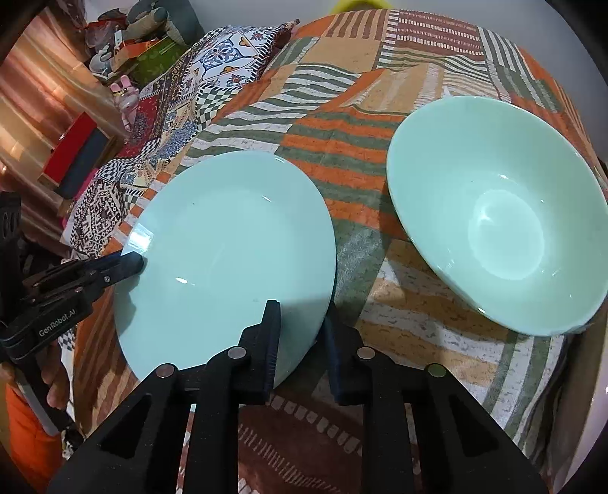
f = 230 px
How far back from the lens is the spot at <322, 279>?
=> 12.6 centimeters
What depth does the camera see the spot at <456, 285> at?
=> 6.7 centimeters
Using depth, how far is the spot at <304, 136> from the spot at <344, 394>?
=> 17.9 centimeters
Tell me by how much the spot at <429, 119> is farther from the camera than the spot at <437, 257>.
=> 2.7 centimeters
